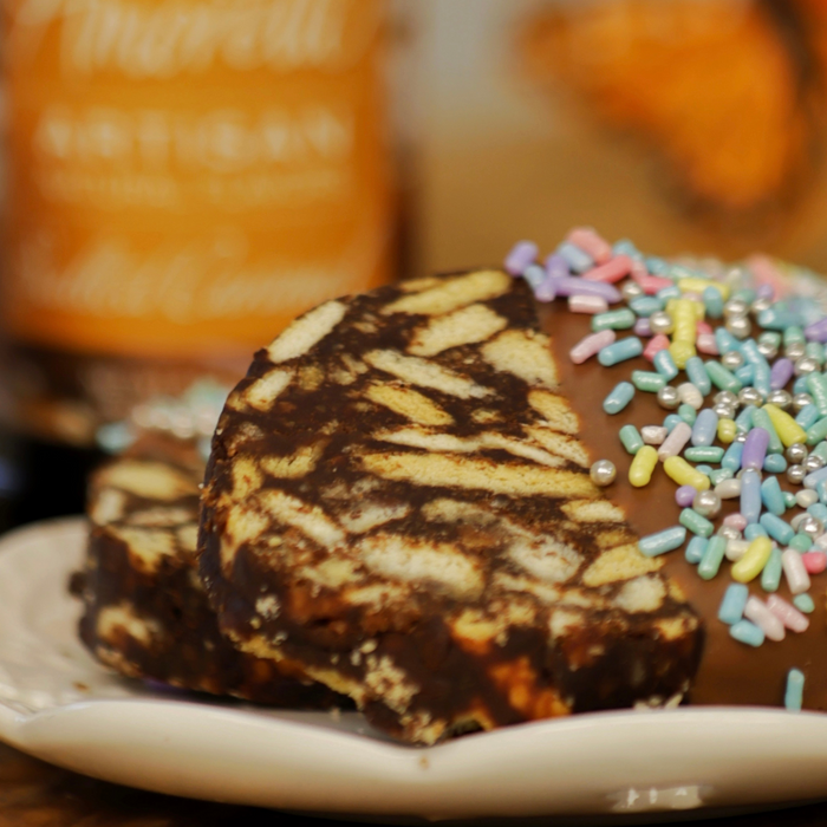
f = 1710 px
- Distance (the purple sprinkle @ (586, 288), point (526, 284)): 13 mm
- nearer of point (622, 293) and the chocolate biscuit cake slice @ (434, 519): The chocolate biscuit cake slice @ (434, 519)
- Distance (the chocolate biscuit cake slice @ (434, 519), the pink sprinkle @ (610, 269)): 60 mm
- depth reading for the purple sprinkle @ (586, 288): 260 mm
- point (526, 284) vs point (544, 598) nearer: Point (544, 598)
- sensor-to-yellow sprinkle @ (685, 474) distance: 236 mm
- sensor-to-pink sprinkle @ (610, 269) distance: 266 mm
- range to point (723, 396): 246 mm
